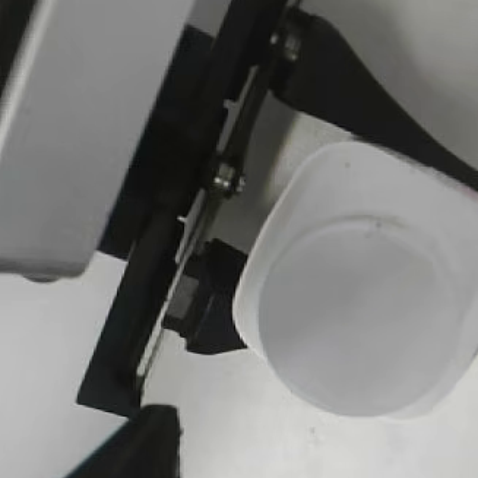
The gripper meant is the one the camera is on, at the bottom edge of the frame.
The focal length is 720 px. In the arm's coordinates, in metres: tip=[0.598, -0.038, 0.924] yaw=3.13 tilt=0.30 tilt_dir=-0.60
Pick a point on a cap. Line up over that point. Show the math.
Cap: pixel (354, 310)
Spot straight below the gripper: (355, 418)
Gap right in the picture ≈ 0.000 m
Gap up in the picture ≈ 0.021 m
Picture right, in the arm's axes = (cos(yaw), sin(yaw)) = (cos(3.13), sin(3.13)) = (-1.000, 0.012)
Picture up, in the arm's axes = (-sin(yaw), cos(yaw)) = (-0.012, -1.000)
Move = gap right × picture right + gap up × picture up = 0.000 × (-1.000, 0.012) + 0.021 × (-0.012, -1.000) = (0.000, -0.021) m
Target = tip + move = (0.598, -0.038) + (0.000, -0.021) = (0.598, -0.059) m
Length of the move = √(0.000² + (-0.021)²) = 0.021 m
Lined up already (within 0.02 m)? 0.021 ≥ 0.02, so no
